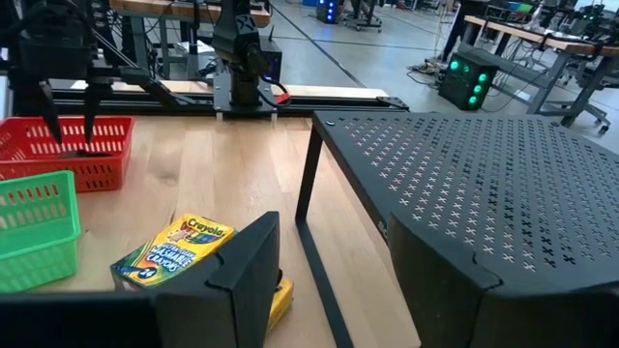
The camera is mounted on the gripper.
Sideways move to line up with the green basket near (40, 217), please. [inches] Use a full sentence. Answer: The side-to-side move that centers the gripper on the green basket near (40, 217) is 12.0 in to the left.
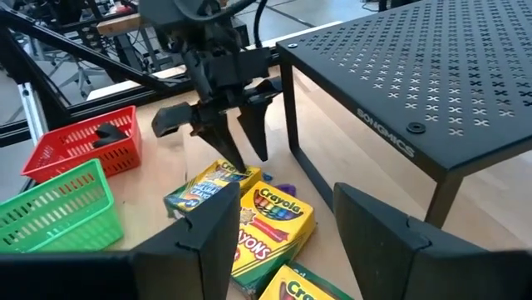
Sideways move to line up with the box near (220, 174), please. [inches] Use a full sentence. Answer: The side-to-side move that centers the gripper on the box near (220, 174) is 2.6 in to the left.
